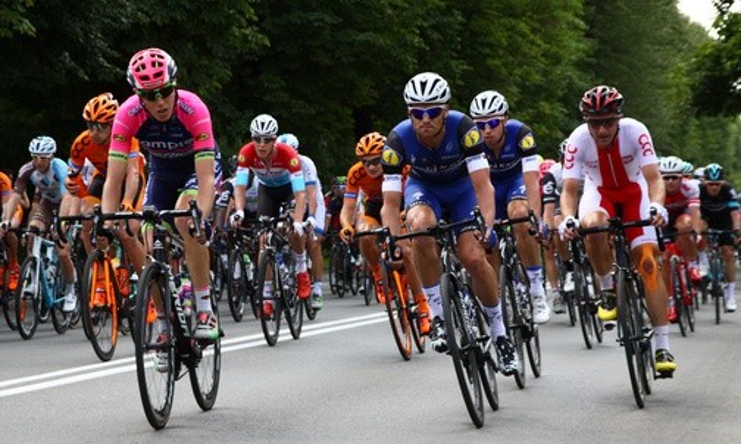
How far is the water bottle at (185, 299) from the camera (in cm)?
946.9
